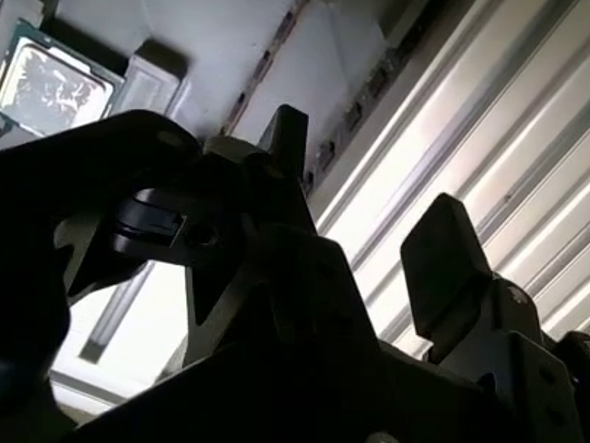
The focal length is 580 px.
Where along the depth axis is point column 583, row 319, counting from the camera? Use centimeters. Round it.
27

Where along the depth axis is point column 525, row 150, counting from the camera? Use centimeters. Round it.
22

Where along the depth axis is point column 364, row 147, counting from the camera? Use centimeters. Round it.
22

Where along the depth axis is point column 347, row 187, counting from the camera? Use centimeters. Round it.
23

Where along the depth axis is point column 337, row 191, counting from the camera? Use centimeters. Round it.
23

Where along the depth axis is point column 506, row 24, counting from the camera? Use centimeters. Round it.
20

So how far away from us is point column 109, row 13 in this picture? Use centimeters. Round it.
20

